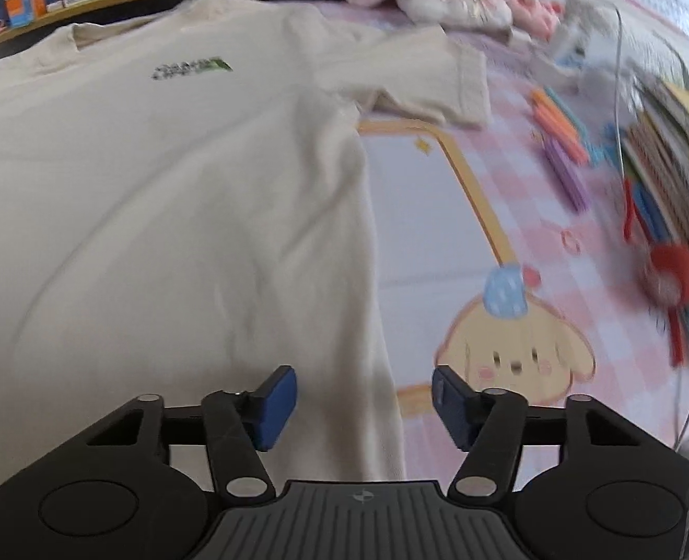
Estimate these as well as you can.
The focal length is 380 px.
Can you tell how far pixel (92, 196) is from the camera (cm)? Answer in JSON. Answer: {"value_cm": 21.7}
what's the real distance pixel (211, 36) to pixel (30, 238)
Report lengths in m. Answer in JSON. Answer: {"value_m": 0.281}
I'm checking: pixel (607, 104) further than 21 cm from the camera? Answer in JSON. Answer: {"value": true}
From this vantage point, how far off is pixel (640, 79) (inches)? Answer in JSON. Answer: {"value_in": 12.3}
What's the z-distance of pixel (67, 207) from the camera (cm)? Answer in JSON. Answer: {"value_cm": 21.0}
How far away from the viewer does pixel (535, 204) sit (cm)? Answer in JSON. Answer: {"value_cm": 25.4}
